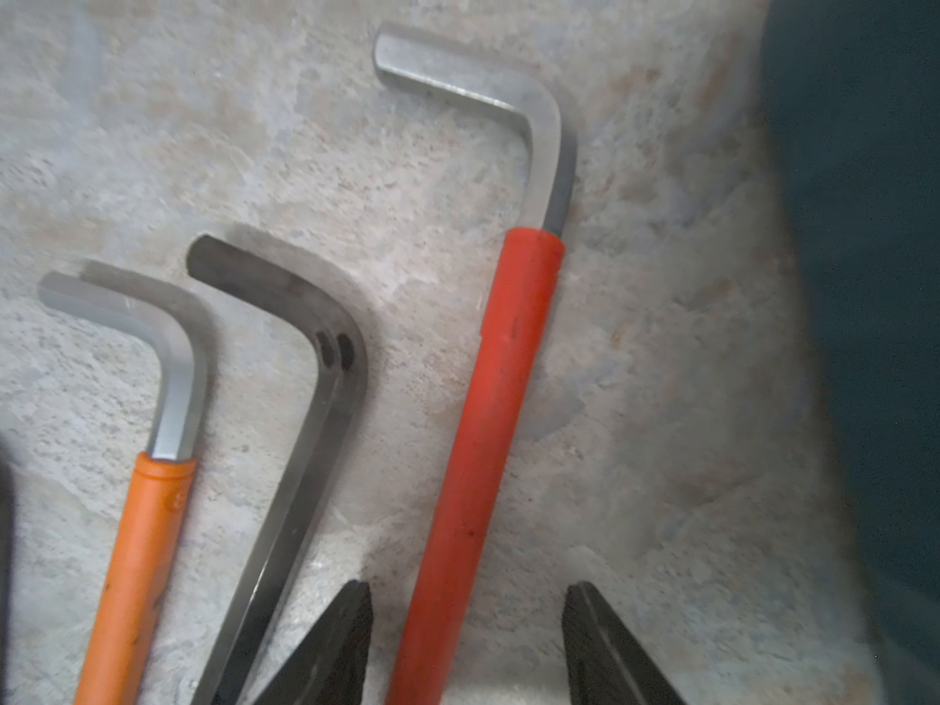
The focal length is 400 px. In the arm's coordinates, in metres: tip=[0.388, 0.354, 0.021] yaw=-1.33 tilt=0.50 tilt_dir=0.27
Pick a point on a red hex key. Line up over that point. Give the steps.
Red hex key: pixel (488, 427)
Where the gripper would land: (472, 594)
Error right in the image ≈ 0.003 m
Error up in the image ≈ 0.038 m
Image right, in the arm's axes = (cos(yaw), sin(yaw)) = (cos(-1.33), sin(-1.33)) = (0.238, -0.971)
Image up, in the arm's axes = (-sin(yaw), cos(yaw)) = (0.971, 0.238)
Move = error right · image right + error up · image up = 0.003 · (0.238, -0.971) + 0.038 · (0.971, 0.238) = (0.038, 0.006) m
Goal = tip + move = (0.388, 0.354) + (0.038, 0.006) = (0.426, 0.360) m
Length of the move = √(0.038² + 0.006²) = 0.038 m
Lined up to begin with (within 0.02 m)? 0.038 ≥ 0.02, so no
